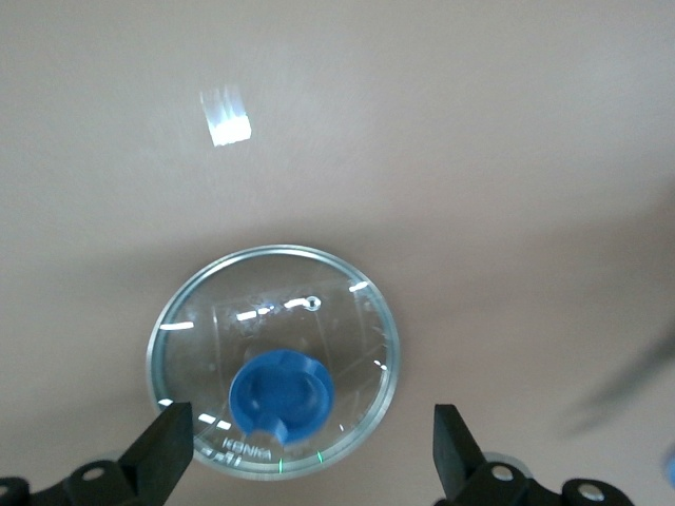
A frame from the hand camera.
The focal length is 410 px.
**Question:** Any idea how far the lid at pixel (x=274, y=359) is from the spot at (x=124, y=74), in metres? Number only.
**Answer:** 0.196

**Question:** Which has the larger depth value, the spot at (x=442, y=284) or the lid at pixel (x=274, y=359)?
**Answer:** spot at (x=442, y=284)

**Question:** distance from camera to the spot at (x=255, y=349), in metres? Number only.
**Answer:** 0.290

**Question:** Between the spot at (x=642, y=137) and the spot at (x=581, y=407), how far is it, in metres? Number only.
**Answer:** 0.231

